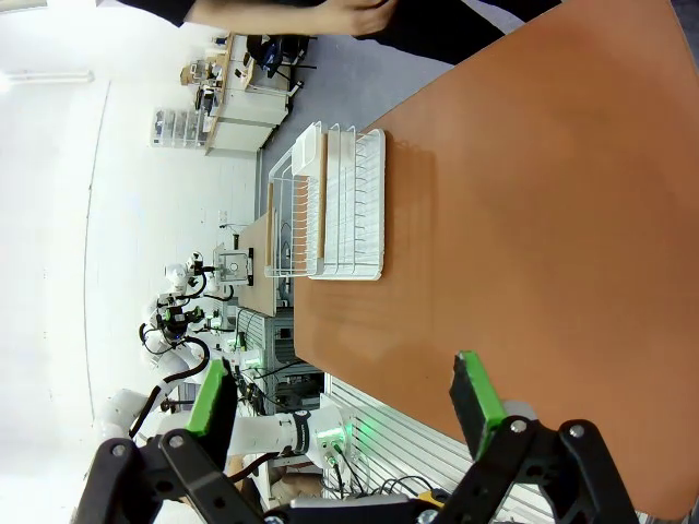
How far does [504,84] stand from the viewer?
488 mm

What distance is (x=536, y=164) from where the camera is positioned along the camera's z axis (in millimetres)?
445

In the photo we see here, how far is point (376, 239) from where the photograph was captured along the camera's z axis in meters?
0.80

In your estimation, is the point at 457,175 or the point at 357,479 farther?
the point at 357,479

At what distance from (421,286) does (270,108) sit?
4.83 m

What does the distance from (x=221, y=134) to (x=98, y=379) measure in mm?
4122

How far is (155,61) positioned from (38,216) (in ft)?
9.20

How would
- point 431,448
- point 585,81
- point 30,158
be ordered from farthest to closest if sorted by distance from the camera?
1. point 30,158
2. point 431,448
3. point 585,81

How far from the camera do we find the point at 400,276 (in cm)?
72.7

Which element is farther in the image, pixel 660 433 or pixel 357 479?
pixel 357 479

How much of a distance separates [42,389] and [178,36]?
5420 millimetres

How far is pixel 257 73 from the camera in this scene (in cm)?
449.7

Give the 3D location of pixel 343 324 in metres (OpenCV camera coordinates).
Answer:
(-0.017, 0.134, 0.946)

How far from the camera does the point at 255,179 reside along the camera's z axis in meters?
6.06

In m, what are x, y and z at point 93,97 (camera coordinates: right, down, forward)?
(-3.862, -2.573, 4.669)

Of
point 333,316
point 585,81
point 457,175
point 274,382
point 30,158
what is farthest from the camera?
point 30,158

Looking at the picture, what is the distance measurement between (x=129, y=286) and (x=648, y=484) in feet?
19.91

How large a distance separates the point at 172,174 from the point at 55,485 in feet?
17.98

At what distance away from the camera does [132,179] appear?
16.772 ft

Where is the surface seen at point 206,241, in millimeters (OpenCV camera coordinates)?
(-2172, -411, 5729)

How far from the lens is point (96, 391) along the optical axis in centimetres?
494.5

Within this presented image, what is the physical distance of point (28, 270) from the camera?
4.42 metres
